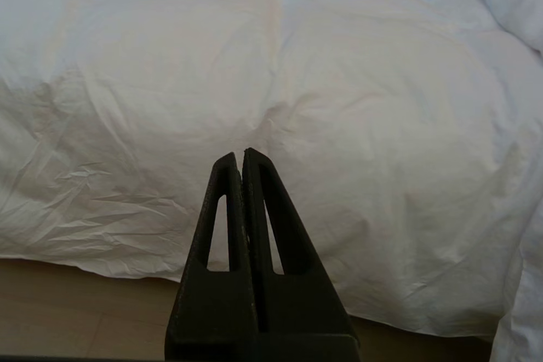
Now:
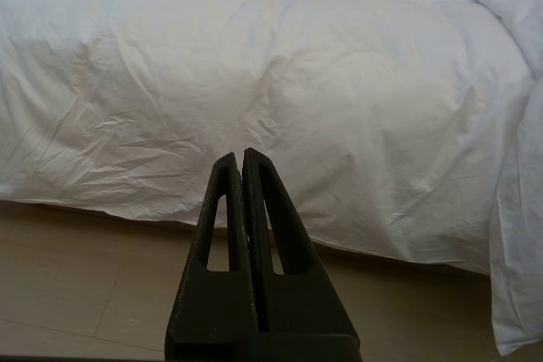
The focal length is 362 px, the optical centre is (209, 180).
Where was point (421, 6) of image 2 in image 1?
[445, 37]
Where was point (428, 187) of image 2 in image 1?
[456, 257]
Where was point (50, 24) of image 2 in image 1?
[6, 59]
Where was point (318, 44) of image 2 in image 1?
[327, 87]
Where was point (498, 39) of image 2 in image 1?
[542, 81]
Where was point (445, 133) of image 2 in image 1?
[479, 196]
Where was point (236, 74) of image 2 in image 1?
[227, 123]
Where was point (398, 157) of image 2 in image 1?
[421, 224]
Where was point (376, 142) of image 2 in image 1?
[396, 207]
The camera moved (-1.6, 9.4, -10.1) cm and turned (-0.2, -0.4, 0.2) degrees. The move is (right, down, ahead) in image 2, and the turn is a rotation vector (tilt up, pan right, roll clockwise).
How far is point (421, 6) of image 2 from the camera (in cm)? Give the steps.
Match in image 1: (445, 37)
Lens distortion: small
Corrected for the turn = (445, 37) rotated by (0.2, 0.4, -0.2) degrees = (448, 34)
Disparity in y = 34 - 6 = 28 px
Pixels from centre = 34 - 180 = -146 px
Depth = (focal length * move down - pixels from centre * move ahead) / disparity = (362 * 9.4 - (-146) * (-10.1)) / 28 = (3402.8 - 1474.6) / 28 = 1928.2 / 28 = 68.9 cm
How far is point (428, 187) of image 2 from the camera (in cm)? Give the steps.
Match in image 1: (456, 257)
Lens distortion: small
Corrected for the turn = (456, 257) rotated by (0.2, 0.4, -0.2) degrees = (460, 255)
Disparity in y = 255 - 187 = 68 px
Pixels from centre = 255 - 180 = 75 px
Depth = (focal length * move down - pixels from centre * move ahead) / disparity = (362 * 9.4 - 75 * (-10.1)) / 68 = (3402.8 - (-757.5)) / 68 = 4160.3 / 68 = 61.2 cm
